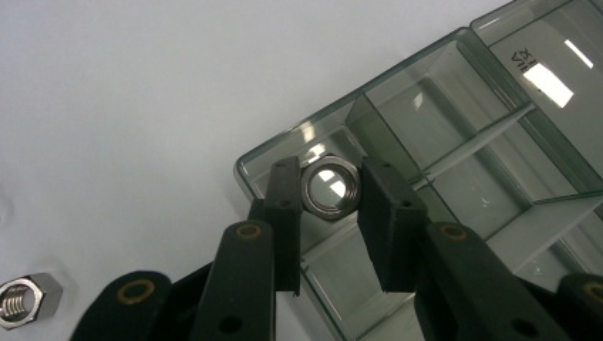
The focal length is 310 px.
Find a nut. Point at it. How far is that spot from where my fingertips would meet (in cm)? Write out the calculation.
Where the fingertips would meet: at (325, 188), depth ≈ 11.2 cm
Nut: at (39, 286), depth ≈ 13.8 cm
Ahead = object depth - fingertip depth = 13.8 - 11.2 = 2.6 cm
Right of the fingertips ≈ -12.6 cm
Down from the fingertips ≈ 4.6 cm
Straight-line distance = √(ahead² + right² + down²) = √(2.6² + (-12.6)² + 4.6²) = 13.7 cm
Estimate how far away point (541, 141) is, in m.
0.15
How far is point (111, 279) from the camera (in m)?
0.15
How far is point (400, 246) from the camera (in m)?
0.07
